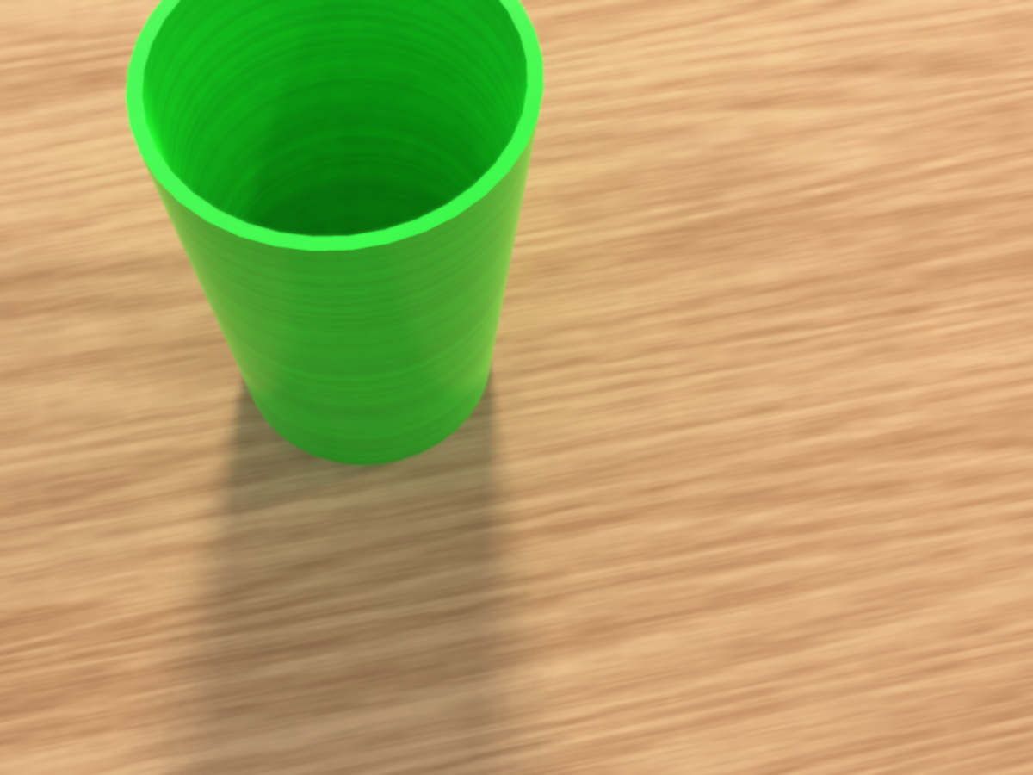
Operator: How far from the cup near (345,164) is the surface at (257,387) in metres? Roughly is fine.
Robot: 0.05 m
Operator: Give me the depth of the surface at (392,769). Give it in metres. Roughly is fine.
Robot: 0.45 m
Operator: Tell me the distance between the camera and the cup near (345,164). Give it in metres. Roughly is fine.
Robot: 0.49 m
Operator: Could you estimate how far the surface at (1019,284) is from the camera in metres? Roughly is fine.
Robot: 0.51 m
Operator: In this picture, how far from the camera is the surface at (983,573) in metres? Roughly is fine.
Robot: 0.48 m
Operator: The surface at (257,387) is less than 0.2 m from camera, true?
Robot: no
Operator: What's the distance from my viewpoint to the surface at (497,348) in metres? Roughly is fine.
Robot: 0.50 m
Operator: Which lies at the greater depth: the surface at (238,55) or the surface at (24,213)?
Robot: the surface at (24,213)
